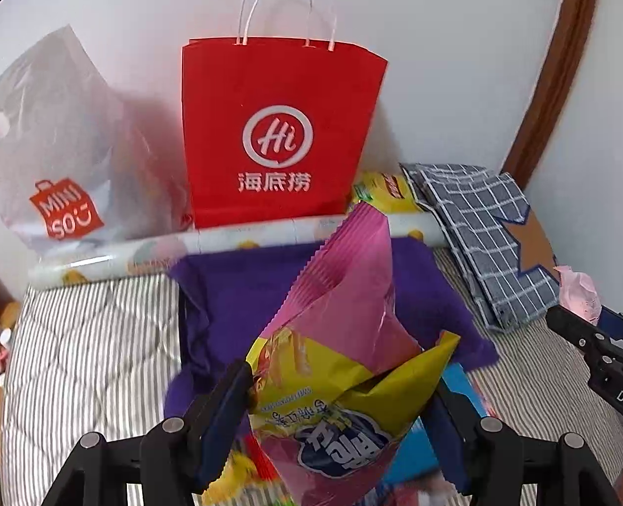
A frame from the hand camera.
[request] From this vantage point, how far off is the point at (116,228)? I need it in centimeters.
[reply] 33.0 cm from the camera.
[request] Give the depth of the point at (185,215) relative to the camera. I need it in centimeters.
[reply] Looks like 44.3 cm.
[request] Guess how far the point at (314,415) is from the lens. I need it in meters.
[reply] 0.086 m.
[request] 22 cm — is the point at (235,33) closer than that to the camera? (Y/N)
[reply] N
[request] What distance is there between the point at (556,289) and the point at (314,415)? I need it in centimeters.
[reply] ~55.5 cm
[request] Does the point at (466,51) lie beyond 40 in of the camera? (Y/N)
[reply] N
